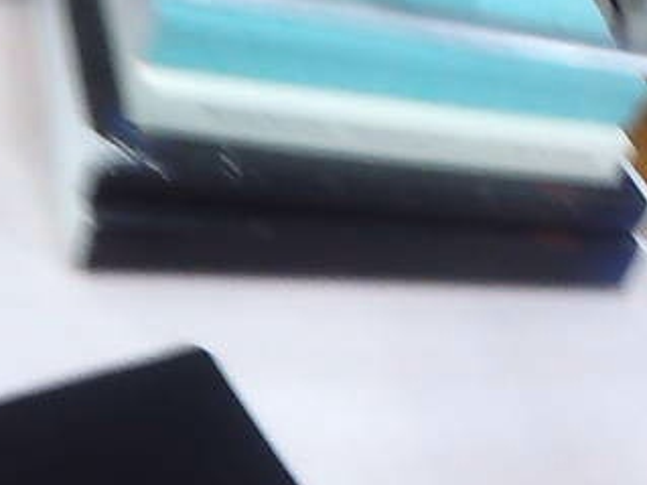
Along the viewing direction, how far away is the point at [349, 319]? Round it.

roughly 16in

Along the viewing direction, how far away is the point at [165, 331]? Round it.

roughly 14in

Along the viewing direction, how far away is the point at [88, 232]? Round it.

roughly 14in

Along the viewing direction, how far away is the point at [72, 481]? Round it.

roughly 12in

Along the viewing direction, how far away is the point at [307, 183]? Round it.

roughly 15in

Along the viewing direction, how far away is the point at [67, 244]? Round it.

roughly 15in

